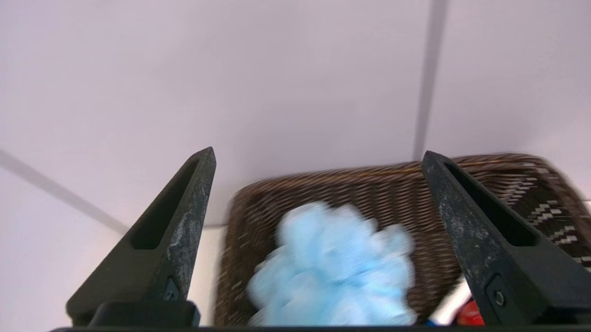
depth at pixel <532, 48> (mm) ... 183
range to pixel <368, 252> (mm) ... 239
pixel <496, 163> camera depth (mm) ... 261
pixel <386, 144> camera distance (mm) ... 261
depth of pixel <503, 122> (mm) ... 234
